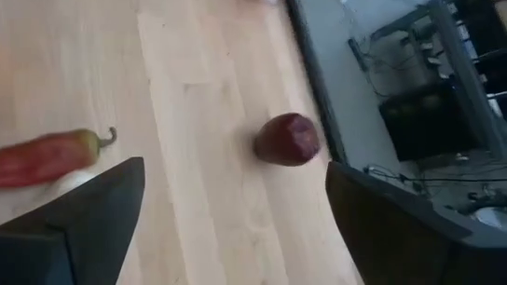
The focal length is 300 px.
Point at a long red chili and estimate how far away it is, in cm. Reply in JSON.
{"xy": [27, 164], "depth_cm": 25.0}
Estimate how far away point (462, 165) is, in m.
2.15
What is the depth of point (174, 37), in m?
0.41
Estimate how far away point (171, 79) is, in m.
0.39
